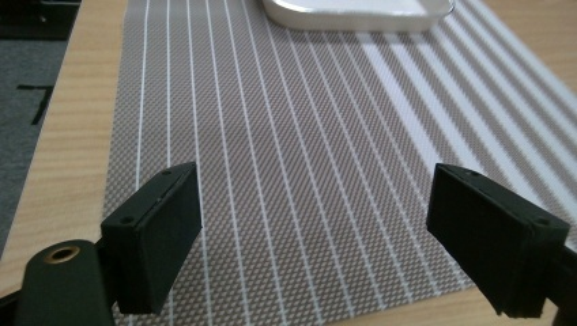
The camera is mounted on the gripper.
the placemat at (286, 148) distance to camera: 147 millimetres.
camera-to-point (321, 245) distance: 123 millimetres.
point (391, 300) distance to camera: 115 millimetres.
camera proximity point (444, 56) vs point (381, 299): Point (381, 299).
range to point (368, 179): 144 millimetres.
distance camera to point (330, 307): 110 millimetres.
